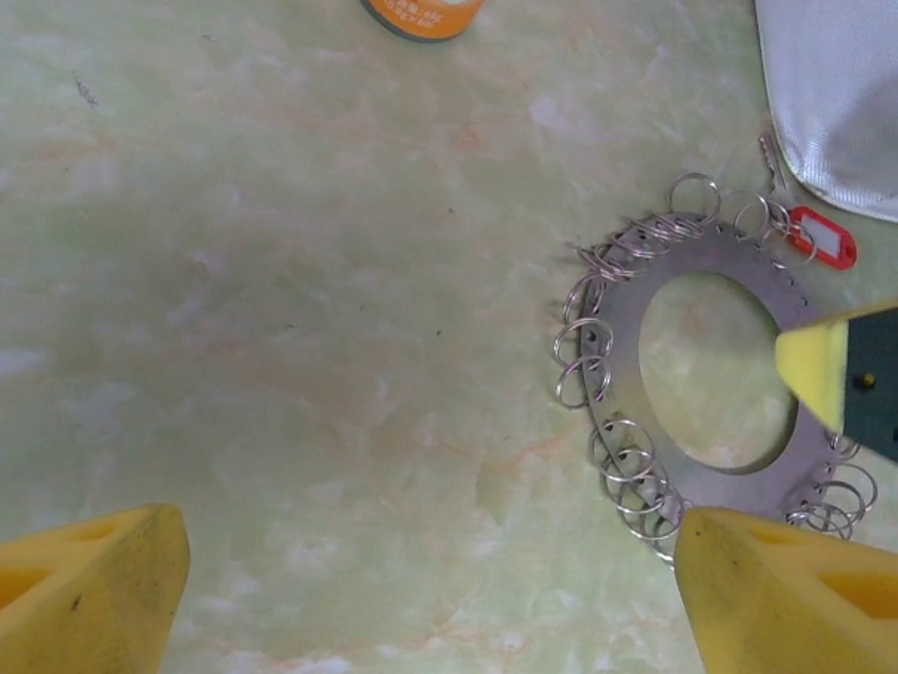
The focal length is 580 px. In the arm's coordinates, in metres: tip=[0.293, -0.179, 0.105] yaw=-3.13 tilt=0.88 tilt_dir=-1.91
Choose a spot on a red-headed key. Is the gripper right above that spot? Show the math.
Red-headed key: at (818, 239)
Going straight down, the gripper lands at: (317, 498)
Offset right in the image ≈ 0.242 m
Offset up in the image ≈ 0.126 m
Image right, in the arm's axes = (cos(yaw), sin(yaw)) = (cos(-3.13), sin(-3.13)) = (-1.000, -0.012)
Image up, in the arm's axes = (-sin(yaw), cos(yaw)) = (0.012, -1.000)
Move = offset right · image right + offset up · image up = 0.242 · (-1.000, -0.012) + 0.126 · (0.012, -1.000) = (-0.240, -0.129) m
New position = tip + move = (0.293, -0.179) + (-0.240, -0.129) = (0.053, -0.308) m
Length of the move = √((-0.240)² + (-0.129)²) = 0.272 m
Lined up (within 0.02 m)? 0.272 ≥ 0.02, so no
